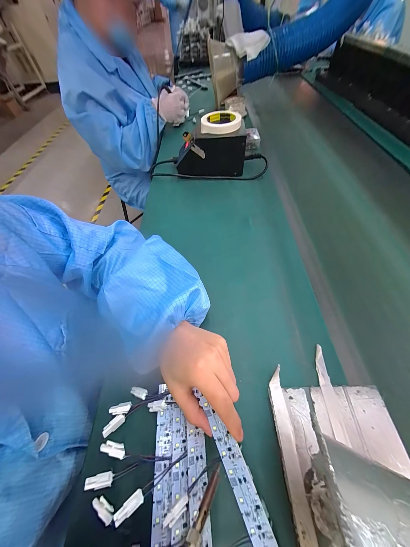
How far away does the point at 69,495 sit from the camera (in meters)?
0.263

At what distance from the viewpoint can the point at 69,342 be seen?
0.913 ft

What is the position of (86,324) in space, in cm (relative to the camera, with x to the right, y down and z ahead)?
(-20.1, 8.7, 31.2)

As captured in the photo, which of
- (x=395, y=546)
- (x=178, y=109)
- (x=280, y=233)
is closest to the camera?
(x=395, y=546)

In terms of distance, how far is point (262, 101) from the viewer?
780 millimetres

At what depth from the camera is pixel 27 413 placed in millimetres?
197

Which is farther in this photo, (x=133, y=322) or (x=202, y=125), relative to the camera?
(x=202, y=125)

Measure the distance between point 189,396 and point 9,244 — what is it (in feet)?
0.859

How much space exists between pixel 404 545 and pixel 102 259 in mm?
370

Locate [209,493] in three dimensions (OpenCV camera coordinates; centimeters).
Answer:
(0.4, 18.8, 15.8)

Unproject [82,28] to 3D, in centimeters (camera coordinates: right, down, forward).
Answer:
(-38.1, -76.3, 57.4)

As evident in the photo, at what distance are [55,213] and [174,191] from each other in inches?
14.78

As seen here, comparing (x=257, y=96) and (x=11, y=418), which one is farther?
(x=257, y=96)

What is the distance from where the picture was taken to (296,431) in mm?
226

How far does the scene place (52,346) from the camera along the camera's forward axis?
25.0cm

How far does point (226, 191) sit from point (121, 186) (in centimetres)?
60.9

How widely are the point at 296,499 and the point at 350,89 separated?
4.543 feet

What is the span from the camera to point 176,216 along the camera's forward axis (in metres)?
0.675

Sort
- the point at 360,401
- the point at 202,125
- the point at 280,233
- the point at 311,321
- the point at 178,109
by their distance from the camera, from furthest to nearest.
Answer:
1. the point at 178,109
2. the point at 202,125
3. the point at 280,233
4. the point at 311,321
5. the point at 360,401

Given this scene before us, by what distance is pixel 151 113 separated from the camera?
2.177ft

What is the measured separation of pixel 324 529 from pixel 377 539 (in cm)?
15.8

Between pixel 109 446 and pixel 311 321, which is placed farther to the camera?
pixel 311 321

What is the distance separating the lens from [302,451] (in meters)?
0.216
